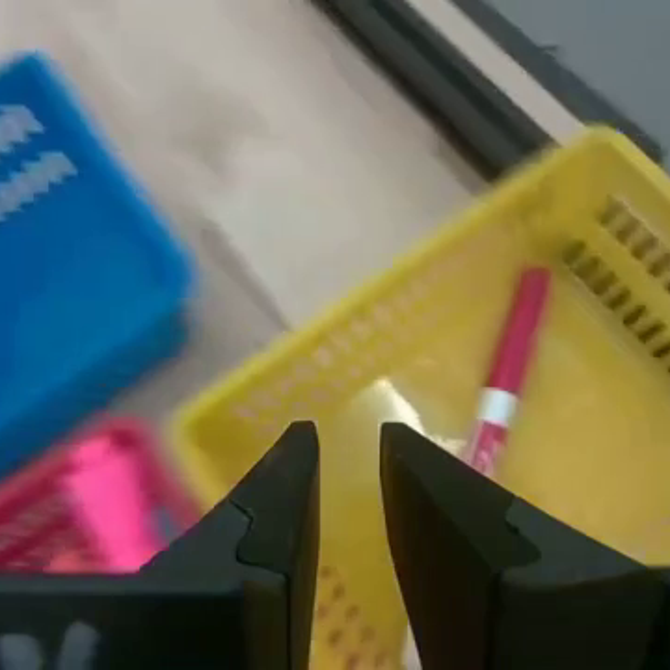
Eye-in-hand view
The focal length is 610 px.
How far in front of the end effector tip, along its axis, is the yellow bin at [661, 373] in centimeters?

Around 8.4 cm.

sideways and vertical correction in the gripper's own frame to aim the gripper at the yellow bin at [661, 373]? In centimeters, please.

Right 11.1 cm; down 2.4 cm.

